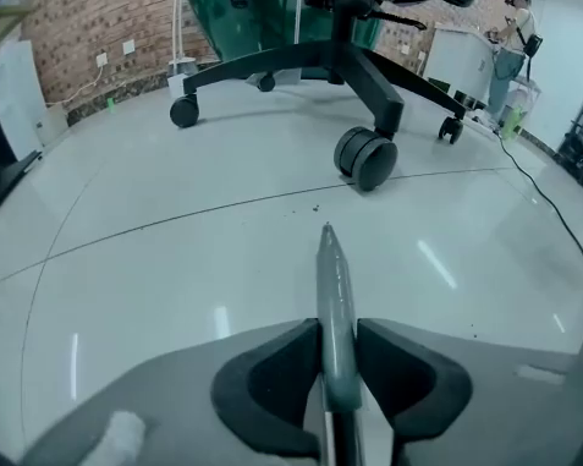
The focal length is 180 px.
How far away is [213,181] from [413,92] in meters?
0.451

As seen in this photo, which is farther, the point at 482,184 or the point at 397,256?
the point at 482,184

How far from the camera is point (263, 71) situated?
0.304 m

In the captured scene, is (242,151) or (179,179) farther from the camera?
(242,151)

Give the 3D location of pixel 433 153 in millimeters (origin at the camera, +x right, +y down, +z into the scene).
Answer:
(262, -154, 266)

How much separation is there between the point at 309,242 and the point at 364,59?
286mm

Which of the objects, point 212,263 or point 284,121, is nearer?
point 212,263

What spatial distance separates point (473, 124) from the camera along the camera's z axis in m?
0.505

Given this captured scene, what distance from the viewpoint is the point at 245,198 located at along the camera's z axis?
0.185 metres

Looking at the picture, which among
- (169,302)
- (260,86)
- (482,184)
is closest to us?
(169,302)

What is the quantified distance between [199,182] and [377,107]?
213 mm

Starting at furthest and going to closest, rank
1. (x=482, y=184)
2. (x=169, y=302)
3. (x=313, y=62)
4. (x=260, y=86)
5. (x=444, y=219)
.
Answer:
(x=260, y=86) > (x=313, y=62) > (x=482, y=184) > (x=444, y=219) > (x=169, y=302)

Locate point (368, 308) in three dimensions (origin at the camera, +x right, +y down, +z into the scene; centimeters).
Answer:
(4.8, 5.0, 10.8)

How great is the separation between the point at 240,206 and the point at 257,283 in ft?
0.269

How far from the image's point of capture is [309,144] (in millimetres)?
263

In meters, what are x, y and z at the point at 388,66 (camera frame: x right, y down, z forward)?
(0.189, -0.366, 0.277)

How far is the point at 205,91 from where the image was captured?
671 millimetres

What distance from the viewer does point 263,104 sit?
0.433 meters

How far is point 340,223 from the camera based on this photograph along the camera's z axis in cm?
15.8

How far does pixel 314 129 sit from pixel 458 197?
26.6 centimetres

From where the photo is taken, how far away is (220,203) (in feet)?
0.597

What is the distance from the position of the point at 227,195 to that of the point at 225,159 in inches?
3.14

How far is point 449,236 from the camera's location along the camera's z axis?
0.458ft
